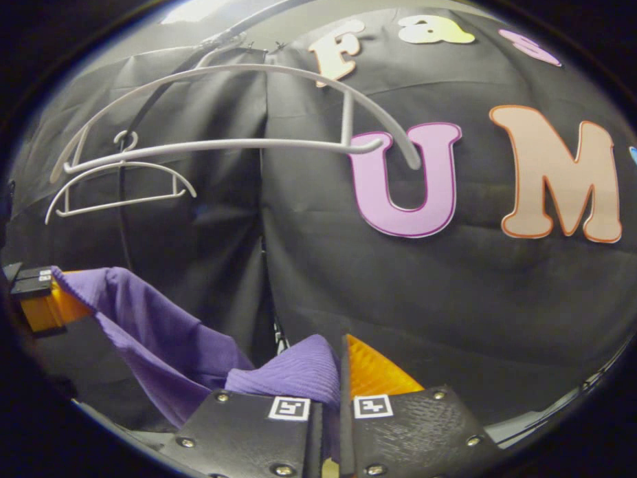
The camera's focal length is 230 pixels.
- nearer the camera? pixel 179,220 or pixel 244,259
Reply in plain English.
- Of pixel 244,259 and pixel 179,220, the one nearer the lens is pixel 179,220.
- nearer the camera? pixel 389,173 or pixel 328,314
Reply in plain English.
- Of pixel 328,314 and pixel 389,173, the one nearer the lens is pixel 389,173.
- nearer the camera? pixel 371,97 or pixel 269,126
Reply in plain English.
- Of pixel 269,126 and pixel 371,97, the one nearer the lens is pixel 371,97.
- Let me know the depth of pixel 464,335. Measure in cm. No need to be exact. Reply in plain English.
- From the viewpoint of this photo, pixel 464,335 is 40 cm away.
